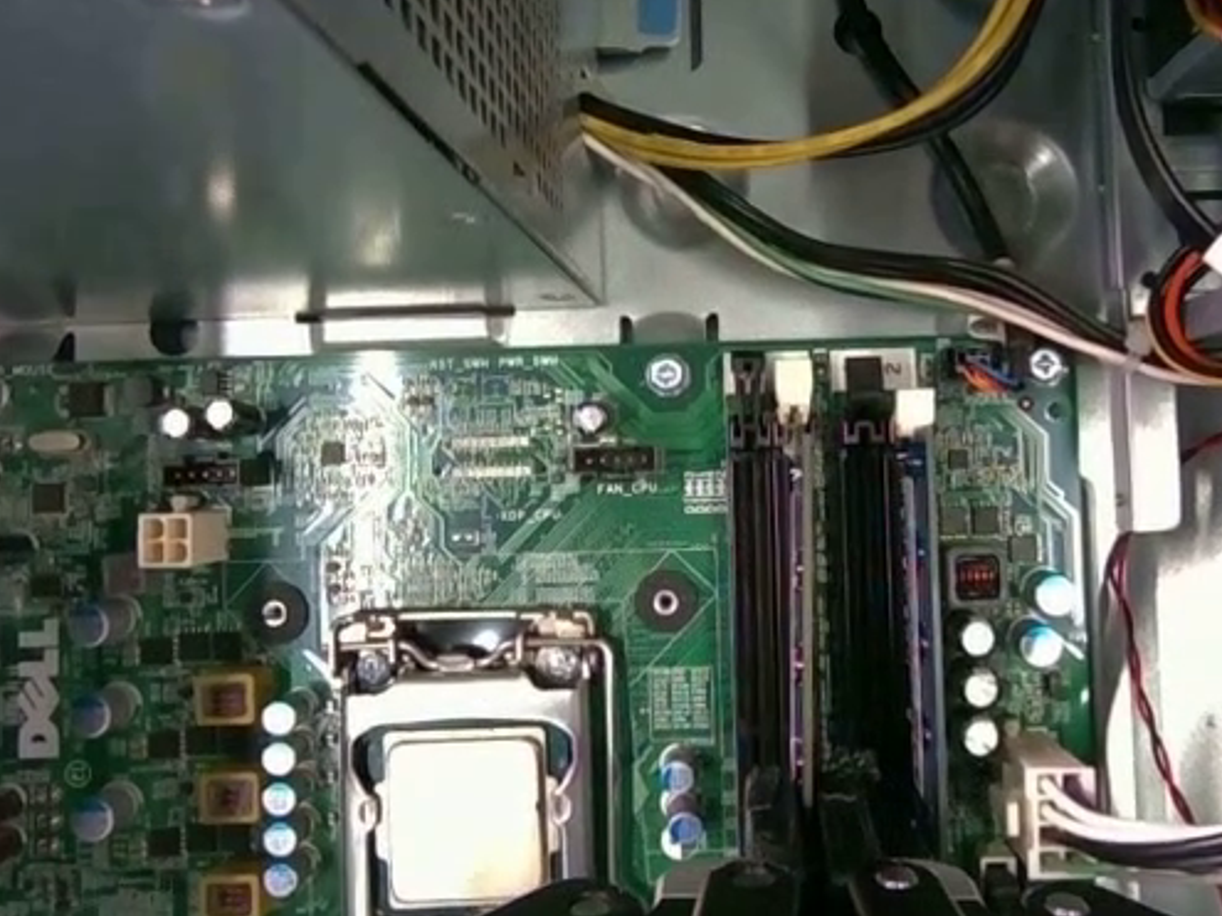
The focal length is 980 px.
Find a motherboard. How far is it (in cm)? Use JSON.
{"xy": [359, 648], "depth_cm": 18.4}
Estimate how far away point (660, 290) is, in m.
0.199
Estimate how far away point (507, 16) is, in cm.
12.4
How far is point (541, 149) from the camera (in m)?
0.142
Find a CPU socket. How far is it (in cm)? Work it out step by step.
Position in the image: (480, 761)
Edges: (343, 790), (614, 783)
Size in the image = sqrt((614 - 343)^2 + (790 - 783)^2) = 271 px
Physical size: about 5.0 cm
Depth = focal length * physical size / size in the image = 980 * 5.0 / 271 = 18.1 cm
